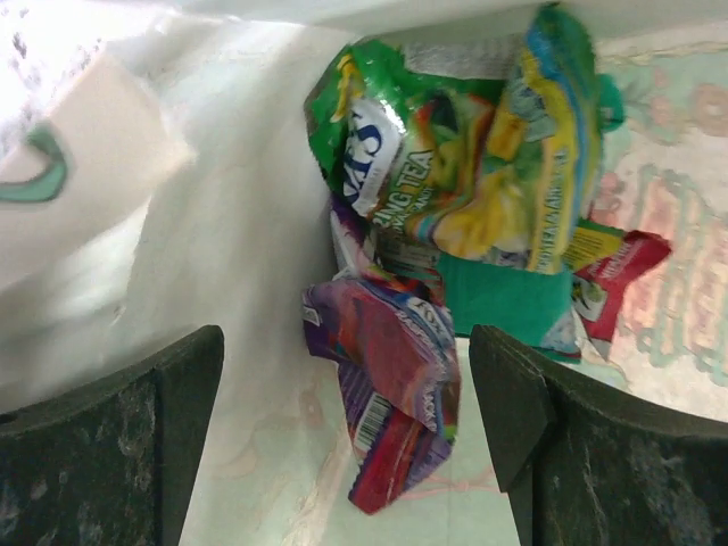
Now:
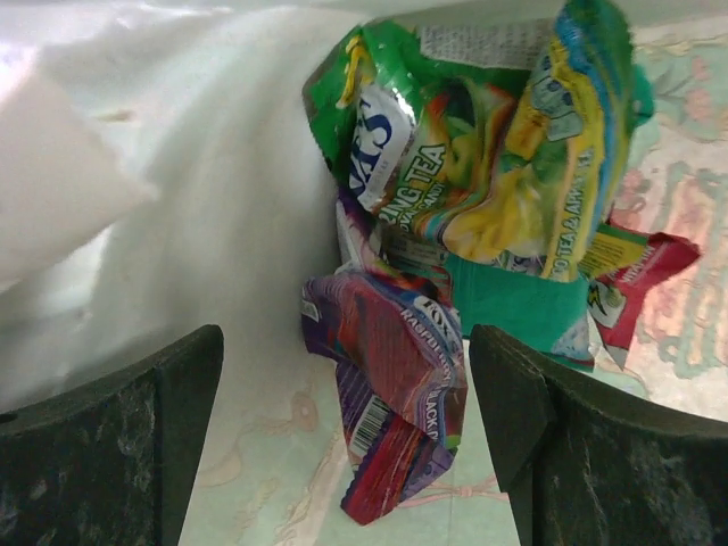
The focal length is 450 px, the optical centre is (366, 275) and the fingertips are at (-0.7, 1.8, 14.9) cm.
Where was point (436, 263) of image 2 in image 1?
[428, 265]
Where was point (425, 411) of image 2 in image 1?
[424, 404]
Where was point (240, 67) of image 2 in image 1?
[249, 85]
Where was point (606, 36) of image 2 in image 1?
[571, 47]
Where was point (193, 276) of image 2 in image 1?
[208, 281]
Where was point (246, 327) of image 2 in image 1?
[254, 331]
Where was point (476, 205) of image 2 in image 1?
[463, 206]
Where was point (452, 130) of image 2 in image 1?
[437, 137]
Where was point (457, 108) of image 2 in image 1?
[441, 117]
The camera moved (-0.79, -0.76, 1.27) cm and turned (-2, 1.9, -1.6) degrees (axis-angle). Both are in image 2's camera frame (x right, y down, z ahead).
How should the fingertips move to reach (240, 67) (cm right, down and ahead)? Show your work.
Same point in image 1: (249, 85)
Lens distortion: small
Corrected for the turn = (249, 85) rotated by (2, -1.9, 1.6) degrees = (237, 61)
Shift in y = 61 − 67 = -6 px, too small to triangulate
Estimated depth ≈ 14.8 cm
Right of the camera = (x − centre x) × depth ÷ focal length = (240 − 366) × 14.8 ÷ 450 = -4.1 cm
Down from the camera = (y − centre y) × depth ÷ focal length = (67 − 275) × 14.8 ÷ 450 = -6.8 cm
From the fingertips = (right, down, depth) − fingertips = (-4.1, -6.8, 14.8) − (-0.7, 1.8, 14.9) = (-3.4, -8.6, -0.1) cm
Would closing now pinch that exact spot? no
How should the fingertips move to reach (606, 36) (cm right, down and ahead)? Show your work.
Same point in image 1: (571, 47)
Lens distortion: small
Corrected for the turn = (571, 47) rotated by (2, -1.9, 1.6) degrees = (563, 36)
Shift in x = 563 − 606 = -43 px
Pixels from centre = 563 − 366 = 197 px
Depth = (focal length × move right − pixels from centre × move ahead) ÷ shift = (450 × (-0.79) − 197 × 1.27) ÷ (-43) = (-355.5 − 250.19) ÷ (-43) = -605.69 ÷ (-43) = 14.1 cm
Right of the camera ≈ 7.7 cm
Down from the camera ≈ -7.6 cm
From the fingertips = (right, down, depth) − fingertips = (7.7, -7.6, 14.1) − (-0.7, 1.8, 14.9) = (8.4, -9.4, -0.8) cm
Would closing now pinch that exact spot? no
